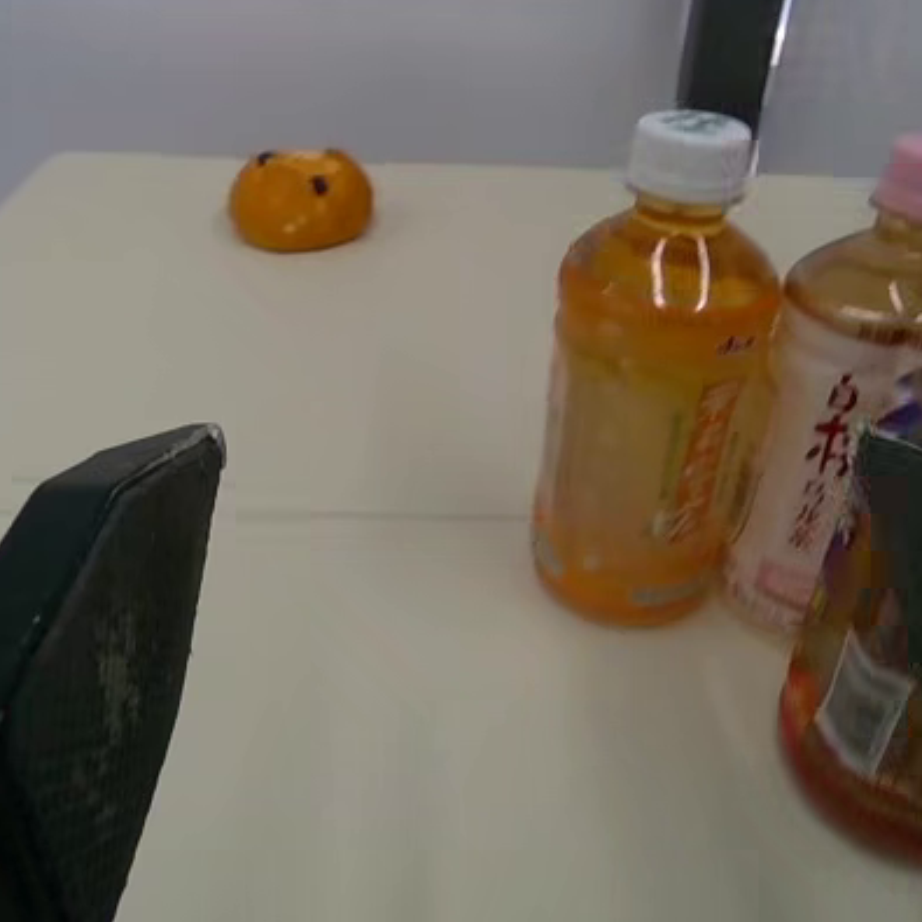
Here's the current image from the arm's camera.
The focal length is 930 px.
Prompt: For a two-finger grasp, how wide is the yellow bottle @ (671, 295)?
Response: 5.8cm.

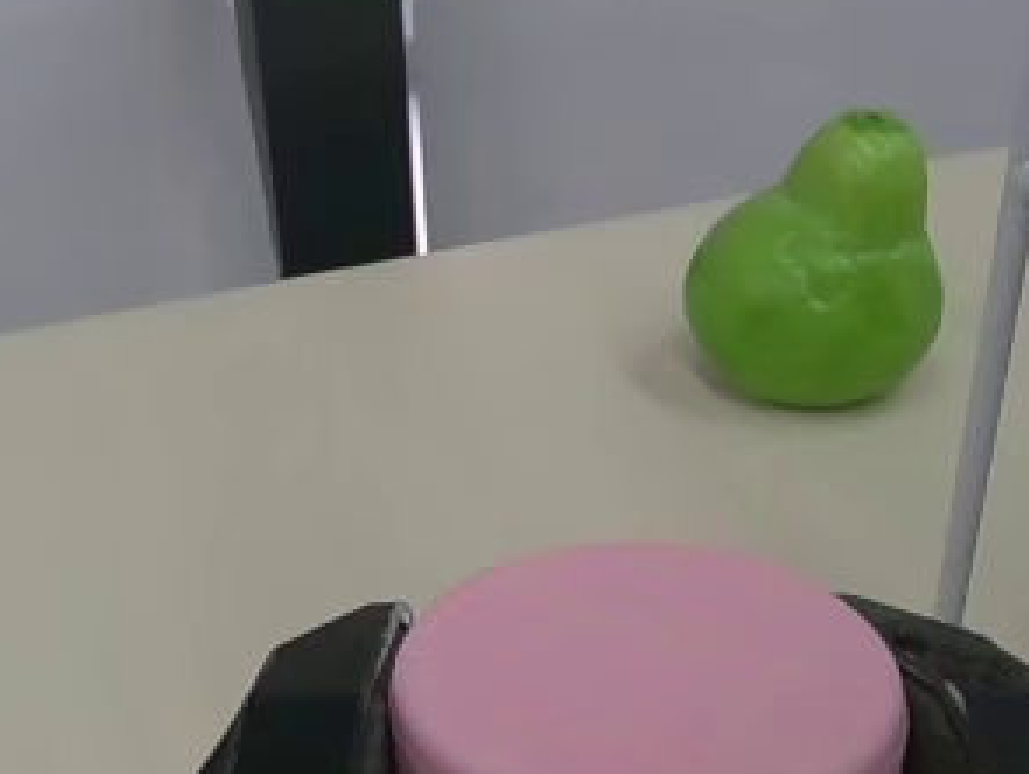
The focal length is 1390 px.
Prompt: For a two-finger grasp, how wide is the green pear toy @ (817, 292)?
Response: 7.7cm.

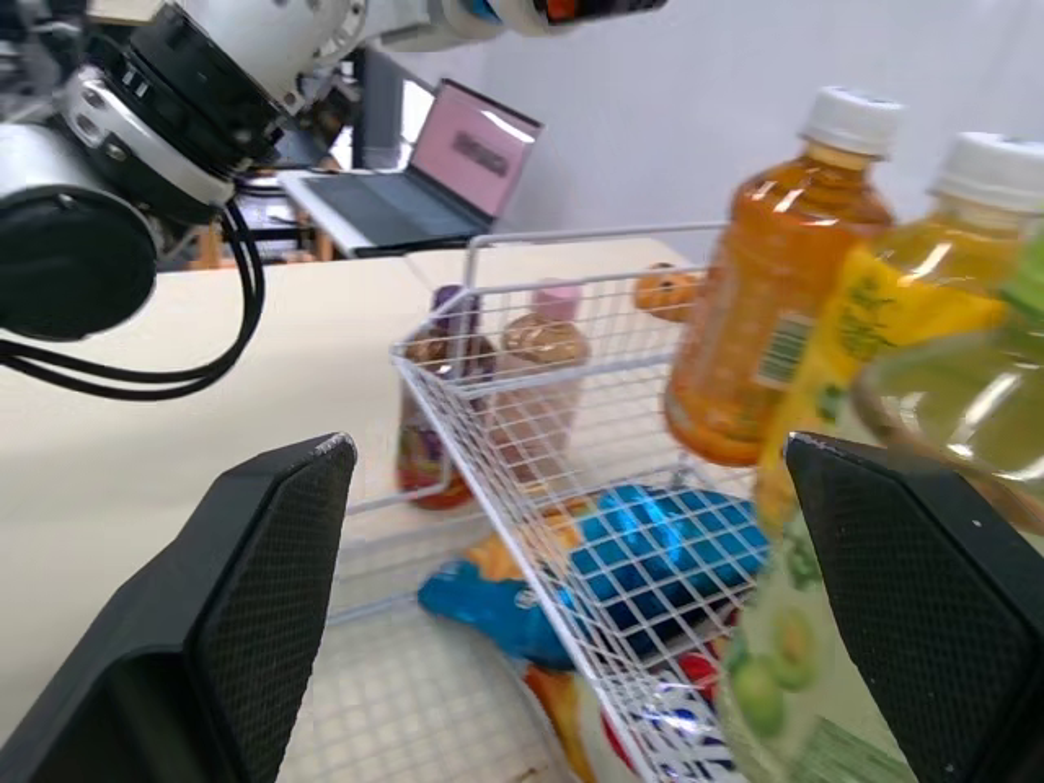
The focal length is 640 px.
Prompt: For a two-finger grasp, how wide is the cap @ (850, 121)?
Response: 2.2cm.

